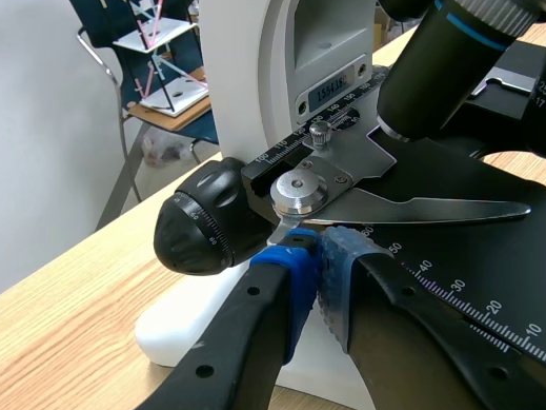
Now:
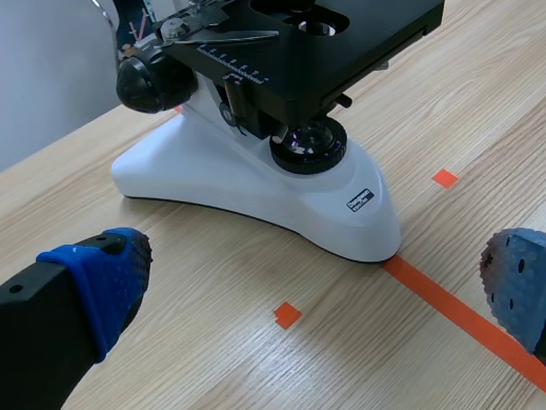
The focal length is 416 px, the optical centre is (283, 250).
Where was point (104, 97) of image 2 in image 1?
[106, 156]
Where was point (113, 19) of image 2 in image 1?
[117, 76]
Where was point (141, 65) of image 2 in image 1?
[196, 208]
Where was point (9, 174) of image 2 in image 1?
out of view
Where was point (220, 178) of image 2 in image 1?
[315, 364]
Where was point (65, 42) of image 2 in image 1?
[65, 101]
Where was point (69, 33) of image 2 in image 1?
[69, 91]
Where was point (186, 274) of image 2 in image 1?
out of view
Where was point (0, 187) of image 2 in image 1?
out of view
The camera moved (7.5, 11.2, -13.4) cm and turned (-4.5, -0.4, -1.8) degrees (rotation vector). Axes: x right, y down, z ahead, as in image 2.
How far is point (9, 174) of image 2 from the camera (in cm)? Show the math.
Match in image 1: out of view, so can't triangulate
Depth by eye ~ 50.2 cm
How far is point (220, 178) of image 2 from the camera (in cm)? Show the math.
Match in image 1: (315, 364)
Lens distortion: small
Without the rotation = (315, 364) rotated by (4.5, 0.4, 1.8) degrees = (314, 331)
Disparity in y = 331 - 178 = 153 px
Pixels from centre = 331 - 250 = 81 px
Depth = (focal length * move down - pixels from centre * move ahead) / disparity = (416 * 11.2 - 81 * (-13.4)) / 153 = (4659.2 - (-1085.4)) / 153 = 5744.6 / 153 = 37.5 cm
